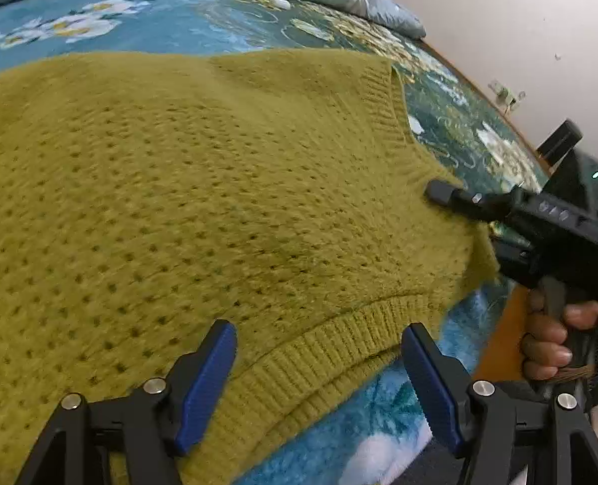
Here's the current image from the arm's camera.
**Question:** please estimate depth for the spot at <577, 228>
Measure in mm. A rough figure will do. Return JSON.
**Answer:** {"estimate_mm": 132}

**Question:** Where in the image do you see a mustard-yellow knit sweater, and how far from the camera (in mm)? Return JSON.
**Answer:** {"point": [150, 202], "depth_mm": 127}

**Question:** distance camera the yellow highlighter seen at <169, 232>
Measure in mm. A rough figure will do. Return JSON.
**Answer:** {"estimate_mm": null}

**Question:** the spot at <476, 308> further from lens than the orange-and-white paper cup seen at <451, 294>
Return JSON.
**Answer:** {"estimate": null}

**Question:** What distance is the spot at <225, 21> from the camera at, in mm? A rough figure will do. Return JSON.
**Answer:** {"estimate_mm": 334}

